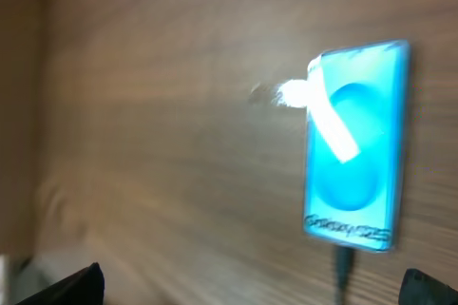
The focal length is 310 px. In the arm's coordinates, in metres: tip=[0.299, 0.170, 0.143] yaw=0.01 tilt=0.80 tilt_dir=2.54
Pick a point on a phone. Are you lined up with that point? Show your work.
Phone: pixel (356, 75)
Where the gripper would land, going straight down: (395, 221)
Error right in the picture: about -0.025 m
Error up in the picture: about 0.103 m
Picture right, in the arm's axes = (cos(yaw), sin(yaw)) = (cos(0.01), sin(0.01)) = (1.000, 0.010)
Picture up, in the arm's axes = (-sin(yaw), cos(yaw)) = (-0.010, 1.000)
Move = error right * picture right + error up * picture up = -0.025 * (1.000, 0.010) + 0.103 * (-0.010, 1.000) = (-0.026, 0.103) m
Target = tip + move = (0.299, 0.170) + (-0.026, 0.103) = (0.273, 0.273) m
Length of the move = sqrt((-0.026)^2 + 0.103^2) = 0.106 m
Lined up (within 0.02 m)? 0.106 >= 0.02, so no
